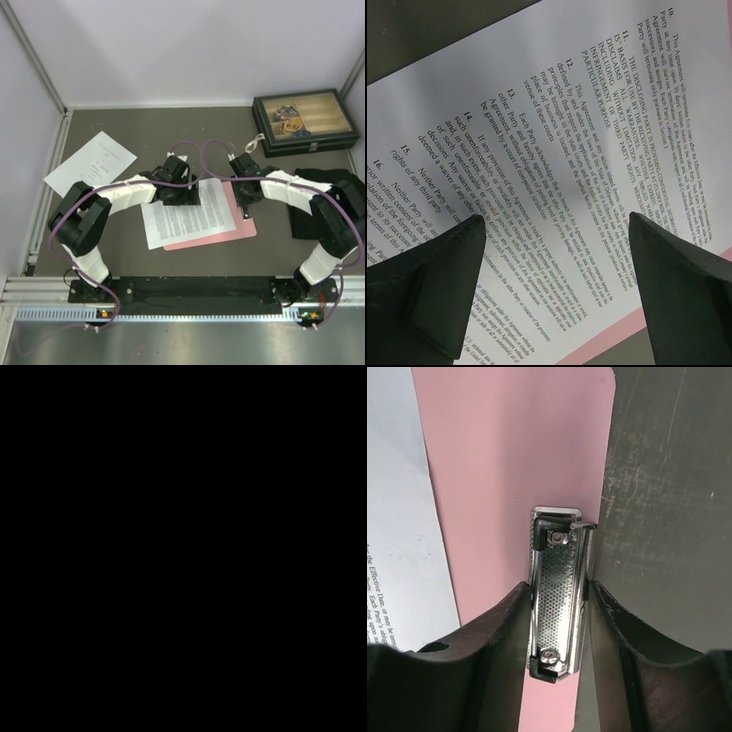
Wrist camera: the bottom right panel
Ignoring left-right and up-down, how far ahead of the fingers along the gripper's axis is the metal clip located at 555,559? 0.2 inches
